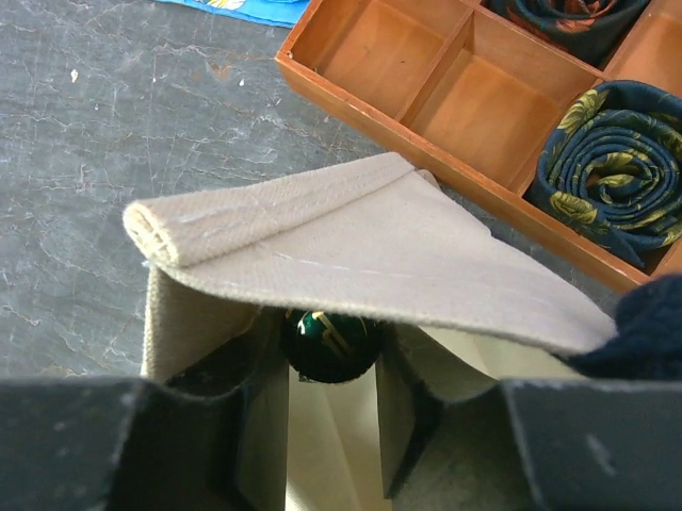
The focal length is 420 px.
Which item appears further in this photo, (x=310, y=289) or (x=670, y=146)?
(x=670, y=146)

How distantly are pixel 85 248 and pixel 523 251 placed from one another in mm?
328

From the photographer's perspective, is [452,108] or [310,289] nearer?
[310,289]

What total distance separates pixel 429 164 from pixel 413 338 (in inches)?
7.40

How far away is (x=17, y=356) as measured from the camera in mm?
332

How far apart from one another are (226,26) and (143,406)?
346 mm

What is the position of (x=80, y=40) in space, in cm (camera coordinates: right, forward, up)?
(-21.0, 33.2, 17.5)

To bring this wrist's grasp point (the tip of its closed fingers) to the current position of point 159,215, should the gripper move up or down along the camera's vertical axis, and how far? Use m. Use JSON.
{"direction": "up", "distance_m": 0.024}

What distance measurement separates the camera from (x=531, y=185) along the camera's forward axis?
0.24 metres

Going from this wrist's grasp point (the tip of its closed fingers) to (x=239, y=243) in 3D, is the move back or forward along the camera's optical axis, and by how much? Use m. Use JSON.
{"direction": "back", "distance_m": 0.070}

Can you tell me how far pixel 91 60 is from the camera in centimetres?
33.1

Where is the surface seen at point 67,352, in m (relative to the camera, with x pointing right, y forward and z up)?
(-0.216, 0.326, -0.076)

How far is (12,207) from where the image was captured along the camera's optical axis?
13.27 inches

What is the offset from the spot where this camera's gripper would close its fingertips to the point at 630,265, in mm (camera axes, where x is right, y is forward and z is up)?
(162, 78, 12)

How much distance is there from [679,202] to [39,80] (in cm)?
45.8

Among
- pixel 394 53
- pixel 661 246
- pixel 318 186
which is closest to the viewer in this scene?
pixel 318 186

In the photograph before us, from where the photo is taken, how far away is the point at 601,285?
27.3 cm

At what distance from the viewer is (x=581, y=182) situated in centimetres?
24.0

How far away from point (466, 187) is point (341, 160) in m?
0.09

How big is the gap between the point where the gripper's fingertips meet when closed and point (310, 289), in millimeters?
77

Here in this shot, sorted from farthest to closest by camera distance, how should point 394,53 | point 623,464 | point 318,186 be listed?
1. point 394,53
2. point 318,186
3. point 623,464

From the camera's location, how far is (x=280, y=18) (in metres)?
0.30

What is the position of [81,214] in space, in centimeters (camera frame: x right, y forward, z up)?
(-20.6, 32.8, 3.4)

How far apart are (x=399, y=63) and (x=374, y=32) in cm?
2.9

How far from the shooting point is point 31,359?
13.00 inches

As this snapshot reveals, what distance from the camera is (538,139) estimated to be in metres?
0.28
